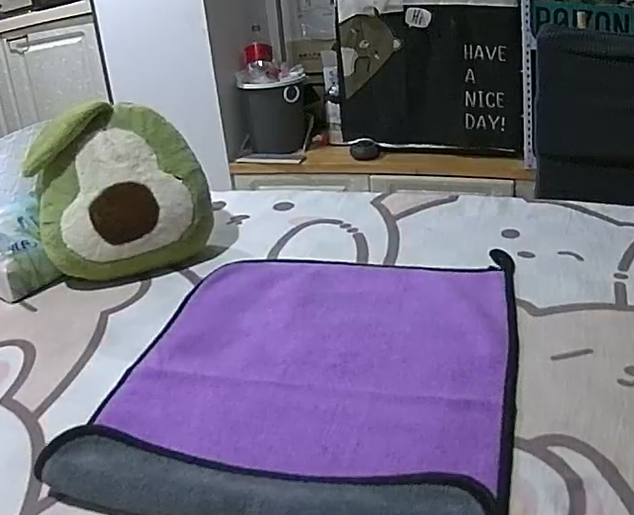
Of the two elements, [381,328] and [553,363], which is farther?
[381,328]

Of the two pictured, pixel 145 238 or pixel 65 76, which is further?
pixel 65 76

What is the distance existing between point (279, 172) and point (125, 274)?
1794 mm

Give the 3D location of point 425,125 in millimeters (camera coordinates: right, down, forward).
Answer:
(362, -452, 2343)

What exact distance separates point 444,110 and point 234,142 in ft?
2.467

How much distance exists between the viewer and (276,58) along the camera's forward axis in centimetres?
262.7

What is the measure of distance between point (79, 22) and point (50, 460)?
7.618 feet

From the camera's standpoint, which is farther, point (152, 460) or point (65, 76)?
point (65, 76)

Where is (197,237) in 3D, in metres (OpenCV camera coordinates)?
(-0.120, -0.022, 0.704)

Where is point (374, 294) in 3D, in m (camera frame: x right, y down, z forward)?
(0.050, 0.032, 0.613)

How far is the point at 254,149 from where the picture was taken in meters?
2.542

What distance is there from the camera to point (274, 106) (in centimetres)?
242.9

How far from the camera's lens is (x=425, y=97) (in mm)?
2297

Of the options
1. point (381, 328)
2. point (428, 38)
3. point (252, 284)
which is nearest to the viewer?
point (381, 328)

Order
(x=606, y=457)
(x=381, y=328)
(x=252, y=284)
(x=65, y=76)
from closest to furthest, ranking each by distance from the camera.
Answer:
1. (x=606, y=457)
2. (x=381, y=328)
3. (x=252, y=284)
4. (x=65, y=76)

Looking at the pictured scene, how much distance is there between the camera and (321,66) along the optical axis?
2508 millimetres

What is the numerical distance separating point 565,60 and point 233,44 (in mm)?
1494

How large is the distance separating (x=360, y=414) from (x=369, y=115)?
2.017m

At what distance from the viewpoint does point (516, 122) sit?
223.0 cm

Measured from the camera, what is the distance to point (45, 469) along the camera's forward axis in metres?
0.422

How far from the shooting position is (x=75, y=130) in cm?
67.0

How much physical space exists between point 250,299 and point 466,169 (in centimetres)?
178.4

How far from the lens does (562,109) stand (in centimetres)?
127.3
